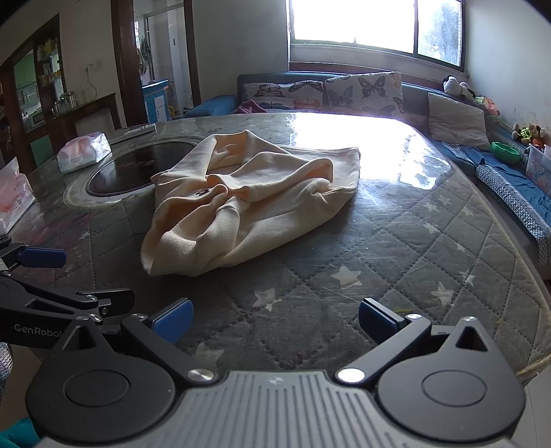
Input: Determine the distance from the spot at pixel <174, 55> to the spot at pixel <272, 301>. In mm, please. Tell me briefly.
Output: approx 4275mm
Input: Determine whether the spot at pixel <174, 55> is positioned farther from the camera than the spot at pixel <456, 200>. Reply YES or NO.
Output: YES
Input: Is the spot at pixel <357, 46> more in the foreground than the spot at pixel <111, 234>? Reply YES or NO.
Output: NO
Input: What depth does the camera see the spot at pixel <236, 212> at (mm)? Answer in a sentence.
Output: I'd estimate 204mm.
